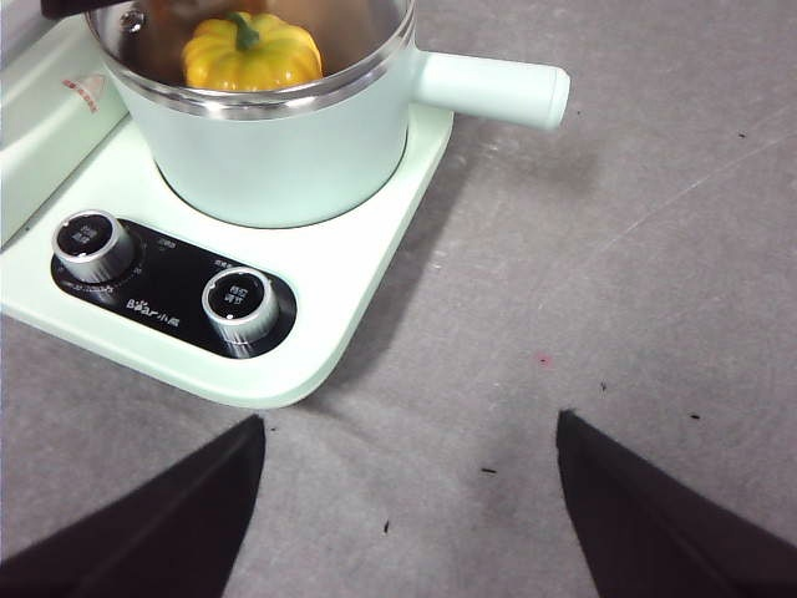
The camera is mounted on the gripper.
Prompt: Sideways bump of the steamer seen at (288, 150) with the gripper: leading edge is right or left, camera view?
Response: left

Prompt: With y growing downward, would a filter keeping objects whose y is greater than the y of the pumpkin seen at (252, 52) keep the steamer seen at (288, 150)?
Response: yes

